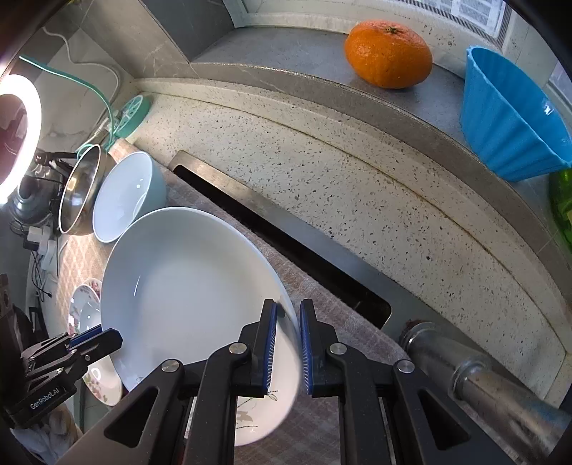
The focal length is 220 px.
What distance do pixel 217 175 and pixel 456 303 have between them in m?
0.317

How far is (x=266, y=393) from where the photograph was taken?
2.52 inches

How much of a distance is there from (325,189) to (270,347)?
185 mm

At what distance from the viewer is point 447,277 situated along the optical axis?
0.183 m

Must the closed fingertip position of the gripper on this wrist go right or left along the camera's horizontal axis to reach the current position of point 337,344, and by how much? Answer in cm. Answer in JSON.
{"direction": "right", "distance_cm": 1.9}

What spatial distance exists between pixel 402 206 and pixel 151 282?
250 mm

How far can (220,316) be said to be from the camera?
145 millimetres

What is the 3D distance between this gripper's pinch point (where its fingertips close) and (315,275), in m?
0.089

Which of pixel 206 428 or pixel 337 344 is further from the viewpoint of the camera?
pixel 337 344

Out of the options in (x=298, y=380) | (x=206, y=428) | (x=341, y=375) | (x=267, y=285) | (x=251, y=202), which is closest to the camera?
(x=206, y=428)

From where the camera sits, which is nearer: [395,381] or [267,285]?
[395,381]

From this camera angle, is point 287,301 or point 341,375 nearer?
point 341,375

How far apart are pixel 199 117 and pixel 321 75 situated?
0.233 meters

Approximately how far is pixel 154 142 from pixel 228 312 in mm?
356

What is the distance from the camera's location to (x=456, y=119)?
0.123m

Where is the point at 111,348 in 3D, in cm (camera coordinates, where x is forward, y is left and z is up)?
(12.6, 14.7, -8.3)

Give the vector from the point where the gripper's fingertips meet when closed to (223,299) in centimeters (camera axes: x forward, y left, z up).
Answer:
(1.5, 4.5, 0.2)

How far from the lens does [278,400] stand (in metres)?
0.111

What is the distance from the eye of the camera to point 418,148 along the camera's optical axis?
15.7cm

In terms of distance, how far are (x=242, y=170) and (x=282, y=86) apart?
113mm

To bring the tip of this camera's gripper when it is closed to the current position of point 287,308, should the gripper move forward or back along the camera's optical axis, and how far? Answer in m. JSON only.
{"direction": "back", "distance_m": 0.018}

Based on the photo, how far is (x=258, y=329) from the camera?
0.300 ft

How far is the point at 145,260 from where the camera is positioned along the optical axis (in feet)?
0.507

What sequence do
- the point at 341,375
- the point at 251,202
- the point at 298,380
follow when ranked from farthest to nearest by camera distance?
the point at 251,202 > the point at 298,380 > the point at 341,375

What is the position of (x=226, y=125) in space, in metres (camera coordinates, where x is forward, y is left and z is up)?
(0.280, 0.090, 0.181)

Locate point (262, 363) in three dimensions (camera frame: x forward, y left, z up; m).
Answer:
(0.073, 0.009, -0.042)

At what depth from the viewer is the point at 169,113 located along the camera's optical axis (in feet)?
1.068
